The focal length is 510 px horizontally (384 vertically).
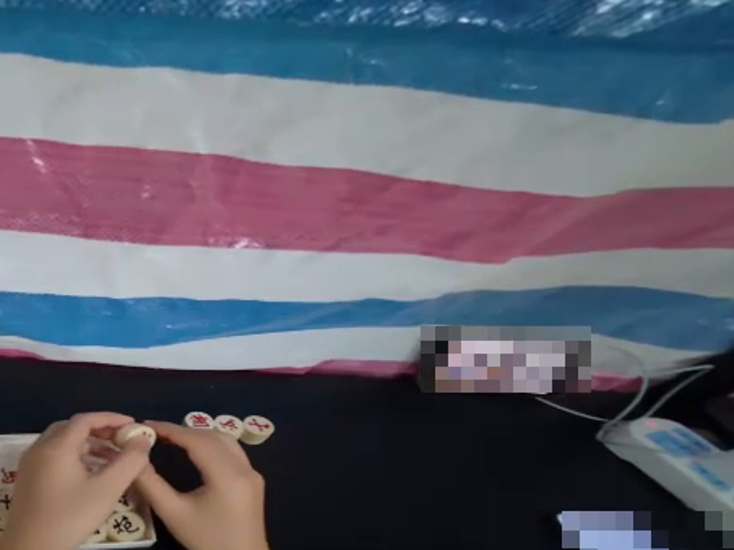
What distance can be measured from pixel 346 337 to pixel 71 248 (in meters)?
0.332

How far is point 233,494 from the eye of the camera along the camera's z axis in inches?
11.55

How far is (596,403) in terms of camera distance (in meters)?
0.766

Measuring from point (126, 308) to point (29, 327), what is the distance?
8.1 cm

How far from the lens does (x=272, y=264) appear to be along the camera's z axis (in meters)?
0.410

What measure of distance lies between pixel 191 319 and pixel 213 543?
0.224 m

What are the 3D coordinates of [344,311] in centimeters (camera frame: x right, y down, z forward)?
(-1.1, 3.7, 51.2)

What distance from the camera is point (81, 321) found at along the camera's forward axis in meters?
0.365

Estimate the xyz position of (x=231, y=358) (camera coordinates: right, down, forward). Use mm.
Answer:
(-104, 93, 507)

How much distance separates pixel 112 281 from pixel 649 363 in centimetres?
58.7

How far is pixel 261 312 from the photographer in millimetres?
453

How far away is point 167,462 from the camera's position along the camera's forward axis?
1.005 feet

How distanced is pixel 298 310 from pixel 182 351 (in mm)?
108

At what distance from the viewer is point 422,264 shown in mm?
482

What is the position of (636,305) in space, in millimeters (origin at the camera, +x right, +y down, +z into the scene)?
(224, 50, 684)

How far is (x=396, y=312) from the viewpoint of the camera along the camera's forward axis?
0.551m

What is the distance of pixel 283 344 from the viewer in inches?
21.43
